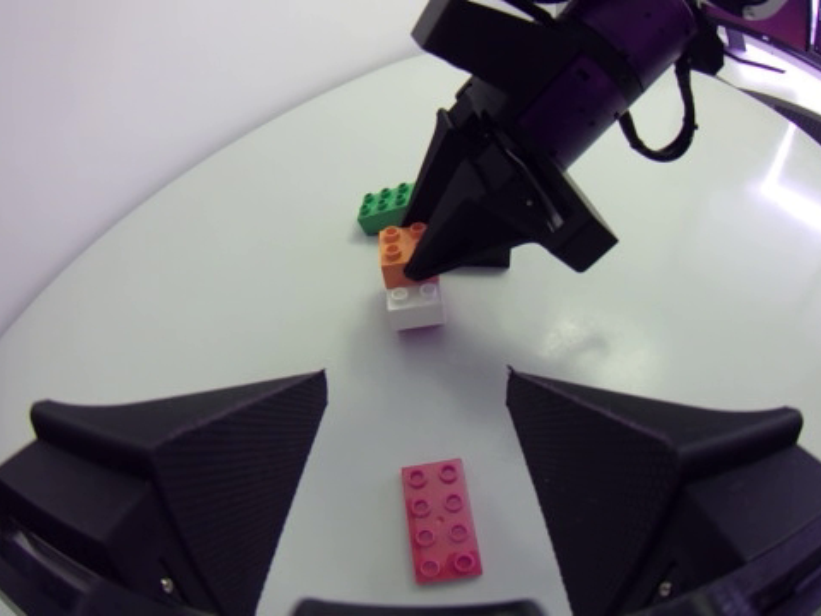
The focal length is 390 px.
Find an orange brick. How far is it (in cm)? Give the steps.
Pixel: (395, 238)
Endpoints: (401, 227), (405, 285)
Span in pixels = √((405 - 401)² + (285 - 227)²) = 58 px
True span ≈ 3.5 cm
Distance from the camera = focal length · true span / span in pixels = 390 · 3.5 / 58 = 23.5 cm
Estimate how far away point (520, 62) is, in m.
0.130
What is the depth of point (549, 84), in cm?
13.6
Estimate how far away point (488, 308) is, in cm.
25.8
